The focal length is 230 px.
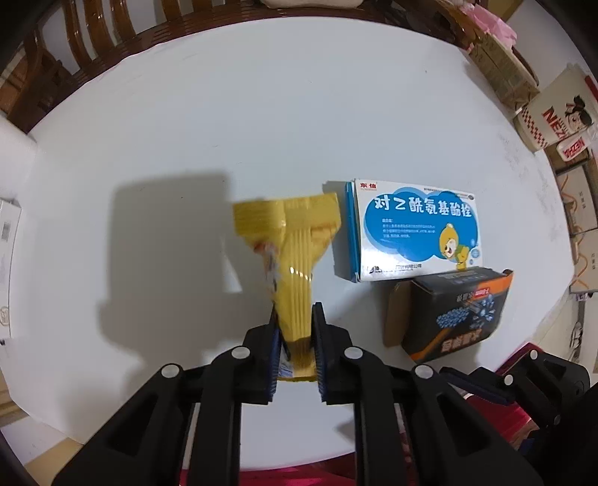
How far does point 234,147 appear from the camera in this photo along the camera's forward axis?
148 mm

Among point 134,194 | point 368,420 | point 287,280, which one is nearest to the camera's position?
point 368,420

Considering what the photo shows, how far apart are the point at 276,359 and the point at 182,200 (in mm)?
120

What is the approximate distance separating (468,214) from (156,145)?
24.5 cm

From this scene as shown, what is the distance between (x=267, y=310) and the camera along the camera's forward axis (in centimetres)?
13.6

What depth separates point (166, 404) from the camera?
0.049 meters

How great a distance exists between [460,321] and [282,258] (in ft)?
0.369

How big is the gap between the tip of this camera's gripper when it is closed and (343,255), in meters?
0.045

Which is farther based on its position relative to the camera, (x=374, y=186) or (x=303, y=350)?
(x=374, y=186)

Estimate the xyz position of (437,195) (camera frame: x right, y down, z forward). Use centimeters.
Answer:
(9.4, -3.8, 13.0)

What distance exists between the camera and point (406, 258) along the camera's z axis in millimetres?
123

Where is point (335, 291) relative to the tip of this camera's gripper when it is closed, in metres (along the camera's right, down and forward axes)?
(0.024, -0.010, 0.010)

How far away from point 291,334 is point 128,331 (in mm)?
125

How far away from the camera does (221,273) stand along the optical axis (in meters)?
0.137

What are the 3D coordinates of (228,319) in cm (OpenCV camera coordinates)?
(-4.2, 4.2, 13.3)

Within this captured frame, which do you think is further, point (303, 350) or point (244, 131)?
point (244, 131)

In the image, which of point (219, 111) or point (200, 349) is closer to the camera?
point (200, 349)

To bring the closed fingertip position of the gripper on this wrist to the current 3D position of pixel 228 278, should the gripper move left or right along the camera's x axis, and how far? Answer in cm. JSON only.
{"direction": "left", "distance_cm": 4.2}

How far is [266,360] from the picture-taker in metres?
0.076

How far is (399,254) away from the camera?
123 millimetres

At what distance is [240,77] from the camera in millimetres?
157

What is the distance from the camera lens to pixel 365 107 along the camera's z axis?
161mm

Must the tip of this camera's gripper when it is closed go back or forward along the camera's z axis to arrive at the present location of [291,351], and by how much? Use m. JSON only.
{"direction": "back", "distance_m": 0.034}

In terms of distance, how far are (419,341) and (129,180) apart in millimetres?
232

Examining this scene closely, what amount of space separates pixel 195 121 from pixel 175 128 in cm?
1.7

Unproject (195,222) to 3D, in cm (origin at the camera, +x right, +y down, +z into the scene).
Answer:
(-6.6, -1.9, 13.9)

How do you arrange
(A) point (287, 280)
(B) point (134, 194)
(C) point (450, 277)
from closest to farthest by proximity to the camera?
1. (A) point (287, 280)
2. (C) point (450, 277)
3. (B) point (134, 194)
